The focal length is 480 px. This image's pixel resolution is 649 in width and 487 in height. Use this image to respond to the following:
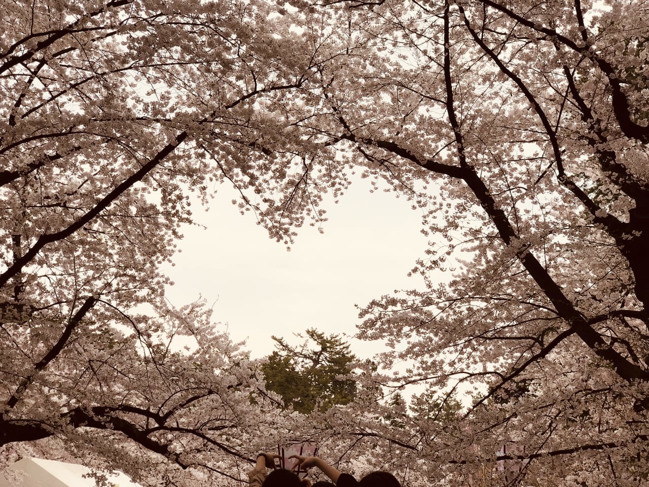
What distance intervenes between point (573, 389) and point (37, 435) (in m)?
6.43

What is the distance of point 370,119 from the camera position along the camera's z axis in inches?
276

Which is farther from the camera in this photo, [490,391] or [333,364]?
[333,364]

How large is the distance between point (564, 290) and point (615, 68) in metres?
3.05

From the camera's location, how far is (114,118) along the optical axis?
4.42 m

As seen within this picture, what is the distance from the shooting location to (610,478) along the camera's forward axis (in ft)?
23.7

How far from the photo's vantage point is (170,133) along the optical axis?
4617 mm

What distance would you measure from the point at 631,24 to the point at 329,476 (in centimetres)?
564

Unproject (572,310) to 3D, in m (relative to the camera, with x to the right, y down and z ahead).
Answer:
(2.66, 0.72, 5.19)

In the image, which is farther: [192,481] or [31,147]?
[192,481]

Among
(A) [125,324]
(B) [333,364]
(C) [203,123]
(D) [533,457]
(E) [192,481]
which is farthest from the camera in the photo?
(B) [333,364]

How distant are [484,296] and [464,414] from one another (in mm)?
1430

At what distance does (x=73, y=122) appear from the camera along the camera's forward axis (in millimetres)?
4484

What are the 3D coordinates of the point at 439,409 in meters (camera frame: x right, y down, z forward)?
(1.38, 1.99, 5.82)

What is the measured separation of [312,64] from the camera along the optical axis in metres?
5.65

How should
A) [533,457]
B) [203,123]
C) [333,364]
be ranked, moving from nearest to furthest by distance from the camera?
1. [203,123]
2. [533,457]
3. [333,364]

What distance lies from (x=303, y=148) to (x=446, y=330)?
2804mm

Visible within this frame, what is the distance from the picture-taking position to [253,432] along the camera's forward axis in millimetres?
6906

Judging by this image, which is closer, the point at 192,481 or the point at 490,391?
the point at 490,391

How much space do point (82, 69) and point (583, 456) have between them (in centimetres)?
719

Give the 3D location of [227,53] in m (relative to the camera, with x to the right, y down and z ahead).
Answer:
(-0.93, -1.81, 4.62)

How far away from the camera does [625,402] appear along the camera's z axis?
22.4 ft

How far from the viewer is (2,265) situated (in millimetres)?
6500
